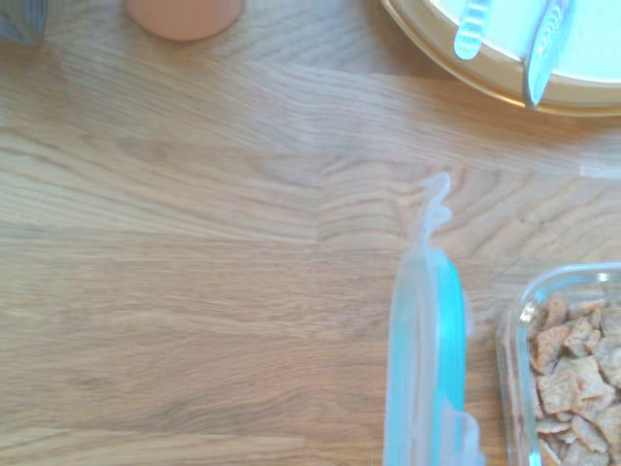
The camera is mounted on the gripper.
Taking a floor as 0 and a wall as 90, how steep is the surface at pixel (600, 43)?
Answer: 7 degrees
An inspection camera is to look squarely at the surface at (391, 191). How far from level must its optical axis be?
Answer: 90 degrees
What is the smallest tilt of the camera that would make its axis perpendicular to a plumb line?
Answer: 79 degrees
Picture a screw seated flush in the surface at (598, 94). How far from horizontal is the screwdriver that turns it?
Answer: 5 degrees
